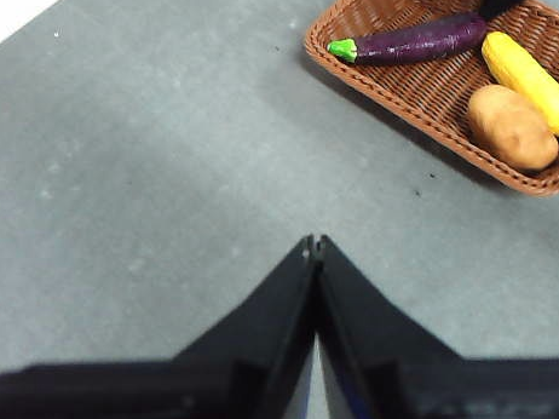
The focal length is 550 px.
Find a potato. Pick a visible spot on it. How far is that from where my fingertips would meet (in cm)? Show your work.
Where the fingertips would meet: pixel (319, 274), depth ≈ 12.3 cm
Potato: pixel (506, 122), depth ≈ 50.0 cm
Forward = object depth − fingertip depth = 50.0 − 12.3 = 37.7 cm
Right of the fingertips ≈ 17.2 cm
Down from the fingertips ≈ -4.8 cm
Total distance = √(forward² + right² + down²) = √(37.7² + 17.2² + (-4.8)²) = 41.7 cm
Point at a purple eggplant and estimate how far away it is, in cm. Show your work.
Position in the image: (449, 35)
Edges: (342, 59), (486, 27)
Size in pixels = √((486 − 342)² + (59 − 27)²) = 148 px
Actual size ≈ 15.9 cm
Distance from the camera = focal length × actual size / size in pixels = 550 × 15.9 / 148 = 59.1 cm
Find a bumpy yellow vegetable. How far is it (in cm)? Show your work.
Position in the image: (514, 68)
Edges: (518, 92), (542, 68)
Size in pixels = √((542 − 518)² + (92 − 68)²) = 34 px
Actual size ≈ 3.4 cm
Distance from the camera = focal length × actual size / size in pixels = 550 × 3.4 / 34 = 55.0 cm
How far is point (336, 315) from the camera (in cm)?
9.1
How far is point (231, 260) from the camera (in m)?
0.522
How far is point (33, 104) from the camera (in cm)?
64.6
